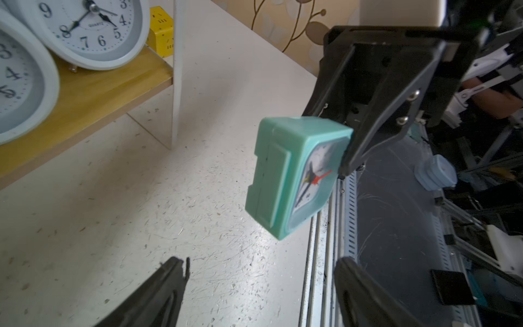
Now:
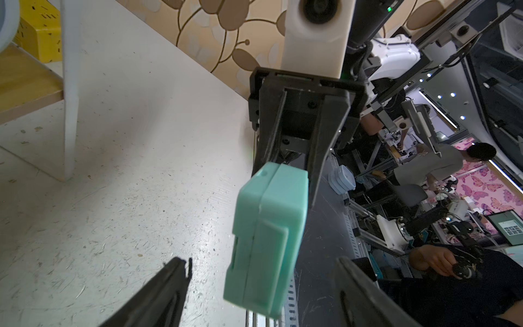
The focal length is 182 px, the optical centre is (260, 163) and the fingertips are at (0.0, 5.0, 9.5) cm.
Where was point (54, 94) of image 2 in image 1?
[167, 80]
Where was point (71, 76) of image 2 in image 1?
[178, 65]
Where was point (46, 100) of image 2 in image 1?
[163, 85]
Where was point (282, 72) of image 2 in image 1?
[359, 28]
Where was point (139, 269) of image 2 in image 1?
[217, 225]
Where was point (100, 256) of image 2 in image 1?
[192, 208]
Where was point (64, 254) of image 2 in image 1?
[171, 202]
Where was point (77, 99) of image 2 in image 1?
[180, 82]
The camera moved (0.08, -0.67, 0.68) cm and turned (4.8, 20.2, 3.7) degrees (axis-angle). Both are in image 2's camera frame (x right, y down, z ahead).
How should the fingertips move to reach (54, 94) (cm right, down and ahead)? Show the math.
In image 1: (167, 80)
Lens distortion: small
With the camera's turn undone = (167, 80) rotated by (-4.8, -20.2, -3.7) degrees = (63, 86)
Disparity in x = 63 − 54 = 9 px, too small to triangulate
Estimated depth ≈ 14.7 cm
Right of the camera ≈ -16.6 cm
Down from the camera ≈ -5.2 cm
From the fingertips = (right, down, depth) − fingertips = (-16.6, -5.2, 14.7) − (0.0, 5.0, 9.5) = (-16.6, -10.2, 5.2) cm
Between the fingers? no
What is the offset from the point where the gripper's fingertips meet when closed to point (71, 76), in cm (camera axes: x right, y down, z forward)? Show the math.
In image 1: (178, 65)
Lens distortion: small
With the camera's turn undone = (178, 65) rotated by (-4.8, -20.2, -3.7) degrees = (80, 69)
Disparity in x = 80 − 71 = 9 px, too small to triangulate
Estimated depth ≈ 14.2 cm
Right of the camera ≈ -14.8 cm
Down from the camera ≈ -6.3 cm
From the fingertips = (right, down, depth) − fingertips = (-14.8, -6.3, 14.2) − (0.0, 5.0, 9.5) = (-14.8, -11.3, 4.7) cm
Between the fingers? no
